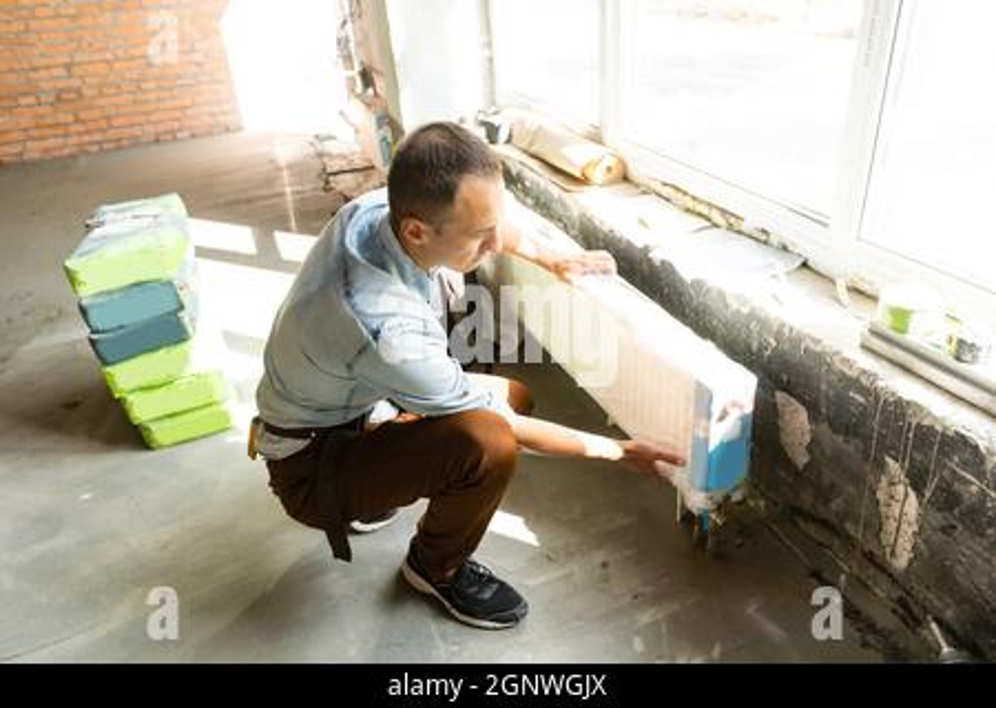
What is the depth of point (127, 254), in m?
2.107
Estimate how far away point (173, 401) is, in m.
2.268
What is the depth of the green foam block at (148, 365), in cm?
220.9
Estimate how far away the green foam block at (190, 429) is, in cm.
233.0
